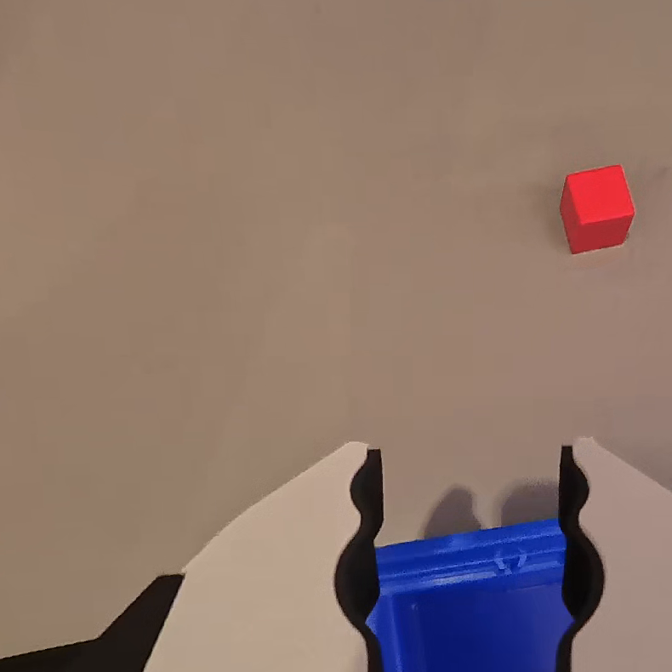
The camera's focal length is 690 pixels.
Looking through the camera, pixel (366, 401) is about 31 cm away.
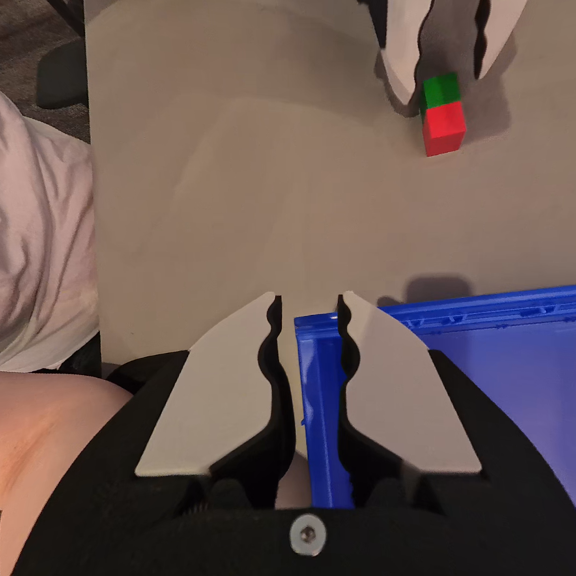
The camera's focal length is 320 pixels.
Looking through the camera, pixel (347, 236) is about 28 cm away.
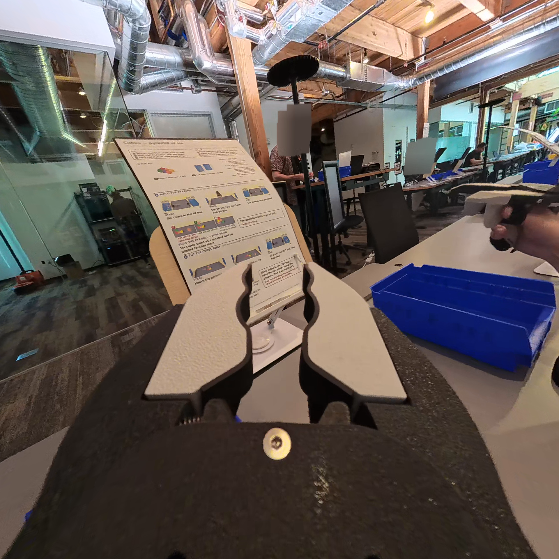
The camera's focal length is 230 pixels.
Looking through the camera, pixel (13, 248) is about 465 cm away.
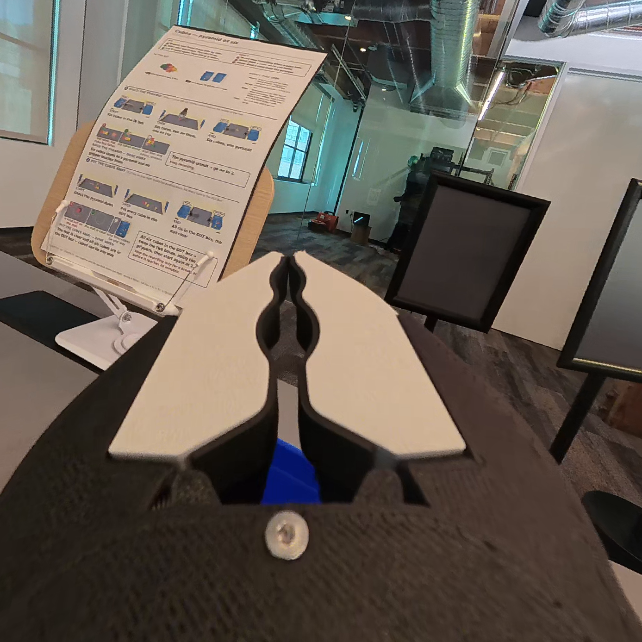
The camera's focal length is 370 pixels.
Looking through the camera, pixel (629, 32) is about 287 cm away.
